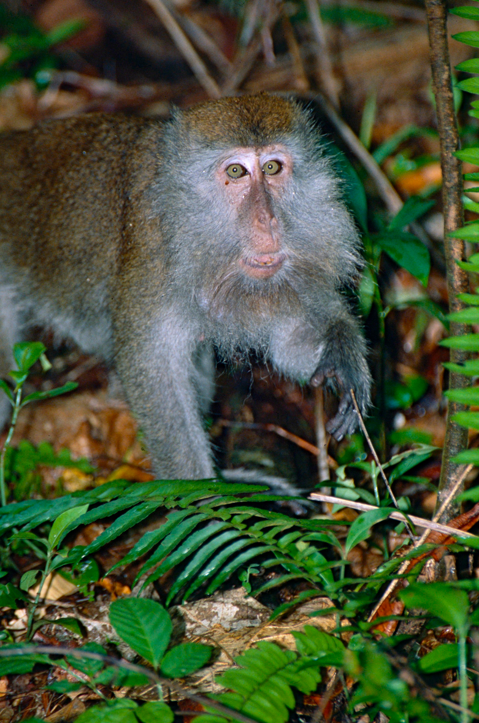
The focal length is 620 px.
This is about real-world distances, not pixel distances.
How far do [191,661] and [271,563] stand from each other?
582mm

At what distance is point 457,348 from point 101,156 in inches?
106

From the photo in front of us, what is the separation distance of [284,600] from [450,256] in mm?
1825

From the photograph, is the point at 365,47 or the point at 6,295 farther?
the point at 365,47

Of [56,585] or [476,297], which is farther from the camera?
[56,585]

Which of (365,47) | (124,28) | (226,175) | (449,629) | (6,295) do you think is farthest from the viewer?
(124,28)

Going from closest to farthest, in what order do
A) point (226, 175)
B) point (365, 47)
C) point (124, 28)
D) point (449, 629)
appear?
point (449, 629)
point (226, 175)
point (365, 47)
point (124, 28)

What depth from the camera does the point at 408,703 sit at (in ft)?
5.94

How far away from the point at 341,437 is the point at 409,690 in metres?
1.54

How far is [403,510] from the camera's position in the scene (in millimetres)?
3153

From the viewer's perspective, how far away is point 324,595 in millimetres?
2773

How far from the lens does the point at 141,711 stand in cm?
209

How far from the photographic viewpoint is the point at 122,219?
3814mm

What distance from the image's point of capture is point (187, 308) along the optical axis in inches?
134

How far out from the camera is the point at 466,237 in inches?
91.3

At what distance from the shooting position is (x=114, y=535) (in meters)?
2.51

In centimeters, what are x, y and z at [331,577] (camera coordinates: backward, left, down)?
(-284, -42, 99)

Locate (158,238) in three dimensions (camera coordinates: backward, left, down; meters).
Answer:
(-3.45, 0.45, -0.68)

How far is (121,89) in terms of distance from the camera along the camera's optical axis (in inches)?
277

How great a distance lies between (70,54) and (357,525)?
683 cm

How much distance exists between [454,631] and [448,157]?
78.5 inches

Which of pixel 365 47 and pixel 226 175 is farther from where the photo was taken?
pixel 365 47

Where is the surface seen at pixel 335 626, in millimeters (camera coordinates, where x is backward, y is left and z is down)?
(-2724, -420, 1162)
